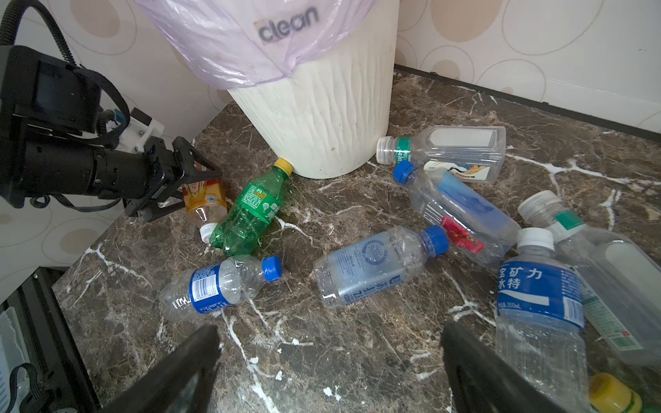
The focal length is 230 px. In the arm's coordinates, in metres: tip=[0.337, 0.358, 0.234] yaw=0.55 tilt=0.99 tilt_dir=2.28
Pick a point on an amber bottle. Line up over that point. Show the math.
Amber bottle: at (205, 203)
Spot straight below the gripper: (368, 338)
Offset right in the picture ≈ -0.234 m
Offset up in the picture ≈ 0.174 m
Picture right, in the arm's axes = (cos(yaw), sin(yaw)) = (cos(0.55), sin(0.55)) = (0.853, 0.523)
Picture up, in the arm's axes = (-sin(yaw), cos(yaw)) = (-0.523, 0.853)
Move = offset right × picture right + offset up × picture up = -0.234 × (0.853, 0.523) + 0.174 × (-0.523, 0.853) = (-0.291, 0.026) m
New position = tip + move = (0.337, 0.358) + (-0.291, 0.026) = (0.046, 0.384) m
Distance to move = √((-0.291)² + 0.026²) = 0.292 m
Already lined up (within 0.02 m)? 0.292 ≥ 0.02, so no
